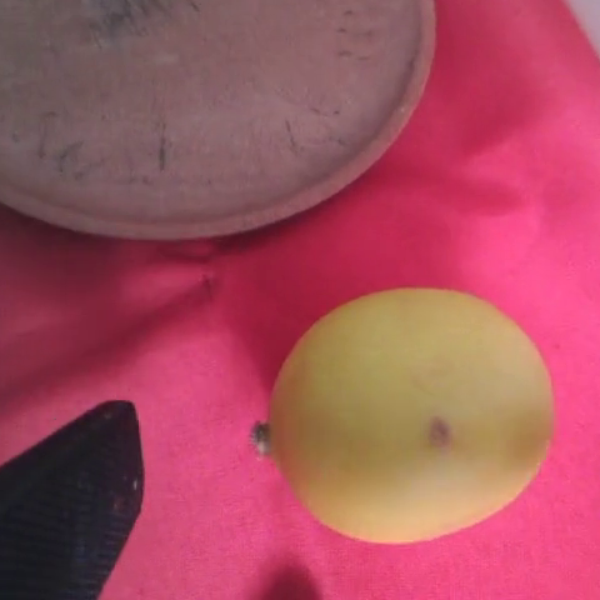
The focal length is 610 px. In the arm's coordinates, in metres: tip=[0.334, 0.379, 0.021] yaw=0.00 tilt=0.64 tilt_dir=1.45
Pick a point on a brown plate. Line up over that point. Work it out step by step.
Brown plate: at (190, 101)
Spot straight below the gripper: (370, 439)
Error right in the picture ≈ -0.048 m
Error up in the picture ≈ 0.091 m
Picture right, in the arm's axes = (cos(yaw), sin(yaw)) = (cos(0.00), sin(0.00)) = (1.000, 0.000)
Picture up, in the arm's axes = (-sin(yaw), cos(yaw)) = (0.000, 1.000)
Move = error right * picture right + error up * picture up = -0.048 * (1.000, 0.000) + 0.091 * (0.000, 1.000) = (-0.048, 0.091) m
Target = tip + move = (0.334, 0.379) + (-0.048, 0.091) = (0.286, 0.470) m
Distance to move = sqrt((-0.048)^2 + 0.091^2) = 0.103 m
Lined up to begin with (within 0.02 m)? 0.103 >= 0.02, so no
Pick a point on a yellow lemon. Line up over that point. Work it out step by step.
Yellow lemon: at (414, 414)
Spot straight below the gripper: (370, 439)
Error right in the picture ≈ 0.007 m
Error up in the picture ≈ 0.004 m
Picture right, in the arm's axes = (cos(yaw), sin(yaw)) = (cos(0.00), sin(0.00)) = (1.000, 0.000)
Picture up, in the arm's axes = (-sin(yaw), cos(yaw)) = (0.000, 1.000)
Move = error right * picture right + error up * picture up = 0.007 * (1.000, 0.000) + 0.004 * (0.000, 1.000) = (0.007, 0.004) m
Target = tip + move = (0.334, 0.379) + (0.007, 0.004) = (0.341, 0.383) m
Distance to move = sqrt(0.007^2 + 0.004^2) = 0.008 m
Lined up to begin with (within 0.02 m)? 0.008 < 0.02, so yes
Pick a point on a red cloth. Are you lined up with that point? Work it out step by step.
Red cloth: at (526, 188)
Spot straight below the gripper: (370, 439)
Error right in the picture ≈ 0.050 m
Error up in the picture ≈ 0.073 m
Picture right, in the arm's axes = (cos(yaw), sin(yaw)) = (cos(0.00), sin(0.00)) = (1.000, 0.000)
Picture up, in the arm's axes = (-sin(yaw), cos(yaw)) = (0.000, 1.000)
Move = error right * picture right + error up * picture up = 0.050 * (1.000, 0.000) + 0.073 * (0.000, 1.000) = (0.050, 0.073) m
Target = tip + move = (0.334, 0.379) + (0.050, 0.073) = (0.384, 0.452) m
Distance to move = sqrt(0.050^2 + 0.073^2) = 0.088 m
Lined up (within 0.02 m)? 0.088 >= 0.02, so no
